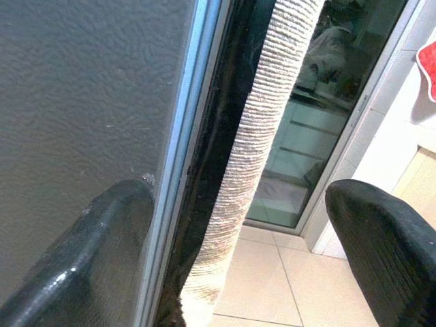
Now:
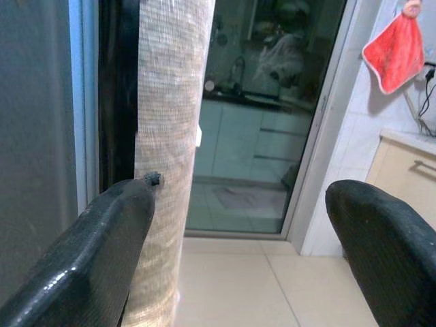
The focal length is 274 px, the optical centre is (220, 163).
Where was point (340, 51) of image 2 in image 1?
[391, 50]
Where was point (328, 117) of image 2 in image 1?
[365, 118]
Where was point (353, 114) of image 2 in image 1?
[394, 117]
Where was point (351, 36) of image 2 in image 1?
[407, 35]
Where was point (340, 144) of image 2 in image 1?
[374, 147]
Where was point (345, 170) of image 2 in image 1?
[374, 175]
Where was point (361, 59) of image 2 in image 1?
[414, 61]
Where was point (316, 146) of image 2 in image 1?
[347, 146]
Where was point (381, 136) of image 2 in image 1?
[419, 146]
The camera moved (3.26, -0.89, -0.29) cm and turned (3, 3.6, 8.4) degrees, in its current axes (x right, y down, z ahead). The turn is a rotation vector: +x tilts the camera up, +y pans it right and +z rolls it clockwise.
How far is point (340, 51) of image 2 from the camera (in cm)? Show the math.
Match in image 1: (391, 50)
Lens distortion: small
With the camera's turn undone = (391, 50) rotated by (-3, -3.6, -8.4) degrees = (349, 49)
Disparity in x = 349 − 340 = 9 px, too small to triangulate
Depth by eye ≈ 102.8 cm
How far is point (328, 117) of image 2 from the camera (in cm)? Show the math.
Match in image 1: (365, 118)
Lens distortion: small
With the camera's turn undone = (365, 118) rotated by (-3, -3.6, -8.4) degrees = (336, 115)
Disparity in x = 336 − 328 = 8 px, too small to triangulate
Depth by eye ≈ 110.8 cm
